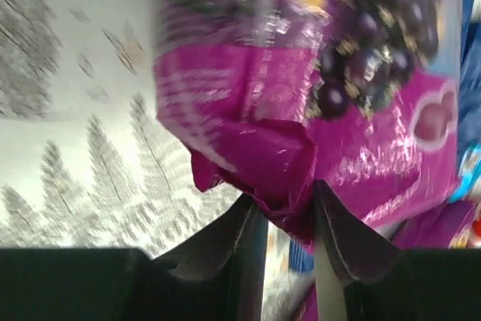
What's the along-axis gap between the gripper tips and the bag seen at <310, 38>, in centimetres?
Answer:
About 1.9 cm.
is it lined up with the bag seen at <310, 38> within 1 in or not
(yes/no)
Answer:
No.
